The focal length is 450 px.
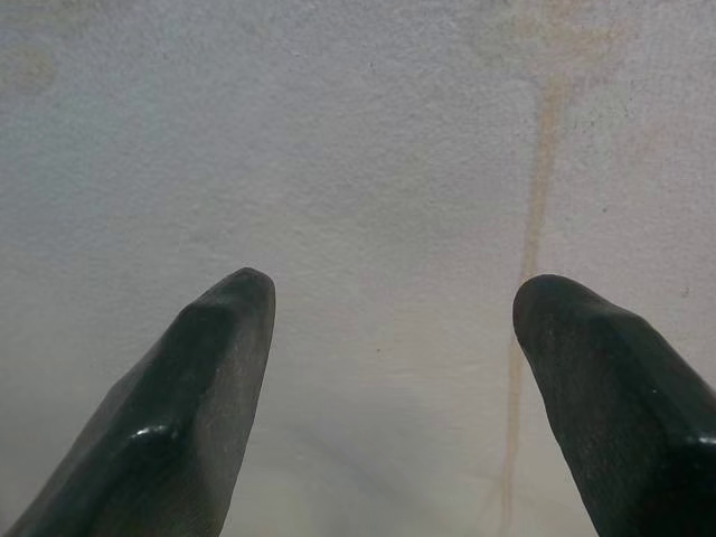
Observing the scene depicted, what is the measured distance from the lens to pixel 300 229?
227 mm

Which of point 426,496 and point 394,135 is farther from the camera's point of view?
point 426,496

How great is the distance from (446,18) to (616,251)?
0.449 feet

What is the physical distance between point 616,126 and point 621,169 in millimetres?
20

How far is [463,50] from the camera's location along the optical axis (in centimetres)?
17.4

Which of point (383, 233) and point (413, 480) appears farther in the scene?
point (413, 480)

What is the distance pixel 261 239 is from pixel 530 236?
133mm

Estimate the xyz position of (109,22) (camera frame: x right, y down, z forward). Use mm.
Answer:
(-98, -94, 178)

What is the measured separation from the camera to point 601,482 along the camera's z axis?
70mm

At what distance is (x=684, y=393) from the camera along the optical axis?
60 mm

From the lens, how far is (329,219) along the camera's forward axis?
0.222 metres

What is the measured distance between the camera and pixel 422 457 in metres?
0.334

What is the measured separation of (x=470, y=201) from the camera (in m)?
0.211

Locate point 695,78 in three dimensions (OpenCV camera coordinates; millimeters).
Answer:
(129, -70, 173)

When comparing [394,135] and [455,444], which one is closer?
[394,135]

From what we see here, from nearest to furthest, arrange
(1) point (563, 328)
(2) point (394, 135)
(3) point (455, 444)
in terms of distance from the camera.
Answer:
(1) point (563, 328) → (2) point (394, 135) → (3) point (455, 444)

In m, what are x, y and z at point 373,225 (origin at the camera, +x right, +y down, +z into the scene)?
(0.007, -0.018, 0.222)

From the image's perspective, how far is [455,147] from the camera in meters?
0.196

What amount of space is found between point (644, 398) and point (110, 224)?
245 millimetres

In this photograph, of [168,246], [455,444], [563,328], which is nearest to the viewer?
[563,328]

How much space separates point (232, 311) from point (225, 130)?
14.5cm

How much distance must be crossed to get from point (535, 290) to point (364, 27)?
0.125 m

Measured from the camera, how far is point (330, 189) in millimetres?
212
